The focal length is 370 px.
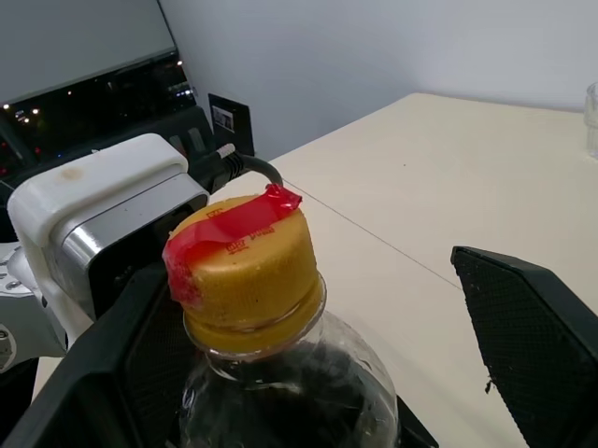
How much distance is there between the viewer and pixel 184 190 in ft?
0.356

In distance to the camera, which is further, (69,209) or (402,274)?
(402,274)

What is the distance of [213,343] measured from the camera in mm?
73

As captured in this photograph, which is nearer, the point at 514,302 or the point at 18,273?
the point at 514,302

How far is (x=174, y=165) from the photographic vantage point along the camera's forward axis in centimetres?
11.2

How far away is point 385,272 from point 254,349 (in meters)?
0.315

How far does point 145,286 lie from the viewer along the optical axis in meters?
0.070

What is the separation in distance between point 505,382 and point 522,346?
0.039 feet

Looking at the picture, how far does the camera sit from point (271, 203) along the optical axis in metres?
0.077

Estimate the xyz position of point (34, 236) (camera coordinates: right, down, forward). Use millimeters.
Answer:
(-66, 3, 94)

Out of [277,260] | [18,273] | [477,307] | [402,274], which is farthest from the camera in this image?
[402,274]

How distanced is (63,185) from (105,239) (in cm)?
2.0

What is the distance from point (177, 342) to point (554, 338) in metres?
0.070

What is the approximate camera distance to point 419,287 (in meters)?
0.340

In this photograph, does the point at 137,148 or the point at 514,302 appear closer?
the point at 514,302

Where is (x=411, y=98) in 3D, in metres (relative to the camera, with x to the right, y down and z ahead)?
(0.240, -0.253, 0.739)

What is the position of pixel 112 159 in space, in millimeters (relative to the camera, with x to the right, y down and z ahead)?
(-52, -18, 105)

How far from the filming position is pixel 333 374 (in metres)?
0.091

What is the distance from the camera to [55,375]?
5.7 centimetres

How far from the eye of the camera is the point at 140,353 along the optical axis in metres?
0.062

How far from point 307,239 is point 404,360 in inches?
9.83

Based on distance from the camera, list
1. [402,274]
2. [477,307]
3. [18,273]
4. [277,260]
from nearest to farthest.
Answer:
1. [277,260]
2. [477,307]
3. [18,273]
4. [402,274]
